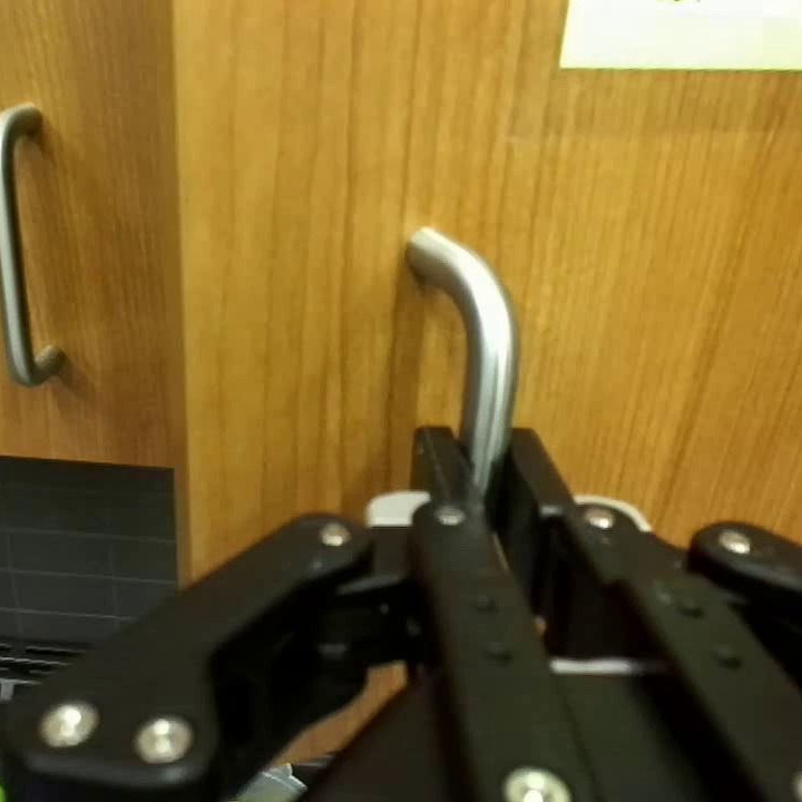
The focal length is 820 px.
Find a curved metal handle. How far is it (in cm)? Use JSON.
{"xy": [441, 260], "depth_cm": 16.3}
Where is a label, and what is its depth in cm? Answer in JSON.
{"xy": [625, 35], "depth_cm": 15.9}
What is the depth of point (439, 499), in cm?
13.8
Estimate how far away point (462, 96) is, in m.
0.162
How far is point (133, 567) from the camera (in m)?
0.749
